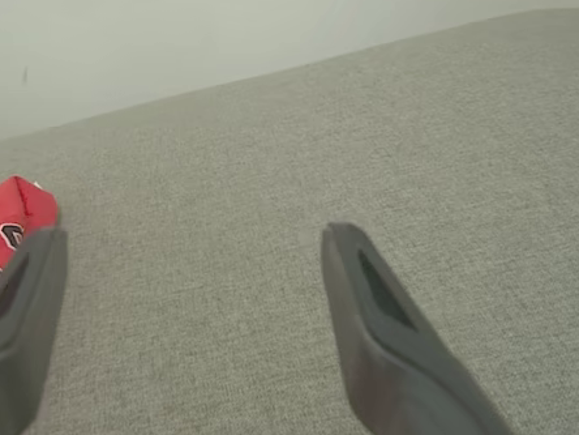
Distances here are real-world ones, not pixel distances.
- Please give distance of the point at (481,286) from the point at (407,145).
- 11 centimetres
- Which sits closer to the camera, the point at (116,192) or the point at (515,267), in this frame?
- the point at (515,267)
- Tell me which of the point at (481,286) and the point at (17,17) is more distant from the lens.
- the point at (17,17)
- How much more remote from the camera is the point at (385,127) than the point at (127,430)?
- 15 centimetres
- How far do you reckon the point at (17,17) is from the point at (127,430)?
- 50 centimetres
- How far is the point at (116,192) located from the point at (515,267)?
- 20 centimetres
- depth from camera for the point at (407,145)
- 34 centimetres
